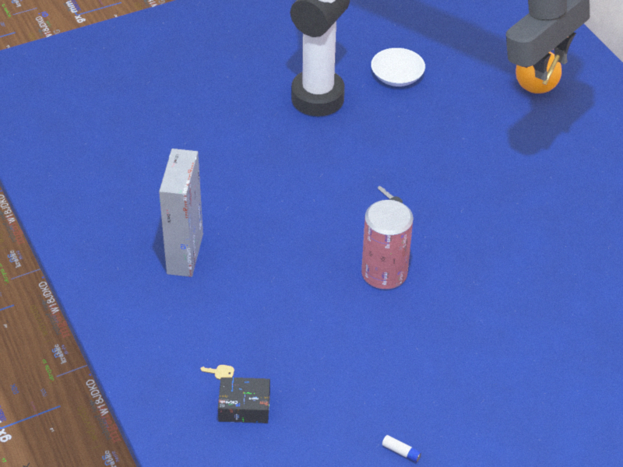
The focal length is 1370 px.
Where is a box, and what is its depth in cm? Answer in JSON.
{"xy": [181, 212], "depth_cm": 186.2}
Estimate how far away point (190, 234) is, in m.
1.90
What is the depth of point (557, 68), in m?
2.20
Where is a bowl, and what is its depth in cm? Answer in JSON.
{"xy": [398, 66], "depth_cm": 227.7}
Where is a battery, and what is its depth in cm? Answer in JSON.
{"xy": [402, 448], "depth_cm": 175.1}
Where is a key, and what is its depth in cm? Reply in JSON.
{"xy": [219, 371], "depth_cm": 184.2}
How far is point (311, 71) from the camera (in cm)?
214.9
